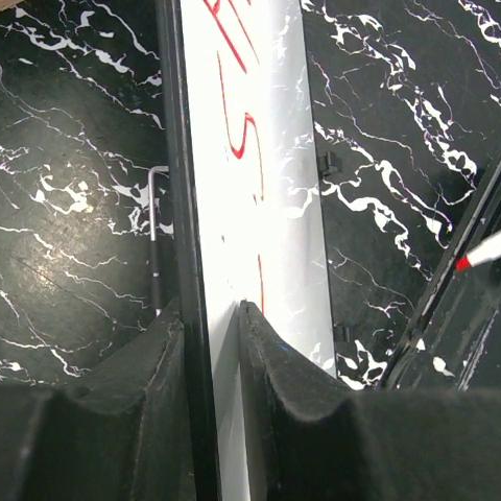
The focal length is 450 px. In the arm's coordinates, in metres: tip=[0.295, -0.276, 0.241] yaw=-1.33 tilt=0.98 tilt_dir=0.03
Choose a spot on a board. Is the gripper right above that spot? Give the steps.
Board: pixel (256, 157)
Going straight down, the gripper lands at: (134, 294)
Offset right in the picture: about 0.029 m
Offset up in the picture: about 0.062 m
Picture right, in the arm's axes = (cos(yaw), sin(yaw)) = (cos(-1.33), sin(-1.33)) = (0.238, -0.971)
Picture up, in the arm's axes = (-sin(yaw), cos(yaw)) = (0.971, 0.238)
Move = offset right * picture right + offset up * picture up = 0.029 * (0.238, -0.971) + 0.062 * (0.971, 0.238) = (0.067, -0.013) m
Goal = tip + move = (0.295, -0.276) + (0.067, -0.013) = (0.362, -0.289) m
Length of the move = sqrt(0.067^2 + (-0.013)^2) = 0.068 m
Lined up (within 0.02 m)? 0.068 >= 0.02, so no
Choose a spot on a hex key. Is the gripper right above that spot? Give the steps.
Hex key: pixel (154, 230)
Going straight down, the gripper lands at: (134, 294)
Offset right in the picture: about 0.016 m
Offset up in the picture: about 0.053 m
Picture right, in the arm's axes = (cos(yaw), sin(yaw)) = (cos(-1.33), sin(-1.33)) = (0.238, -0.971)
Picture up, in the arm's axes = (-sin(yaw), cos(yaw)) = (0.971, 0.238)
Move = offset right * picture right + offset up * picture up = 0.016 * (0.238, -0.971) + 0.053 * (0.971, 0.238) = (0.055, -0.003) m
Goal = tip + move = (0.295, -0.276) + (0.055, -0.003) = (0.350, -0.279) m
Length of the move = sqrt(0.055^2 + (-0.003)^2) = 0.055 m
Lined up (within 0.02 m)? 0.055 >= 0.02, so no
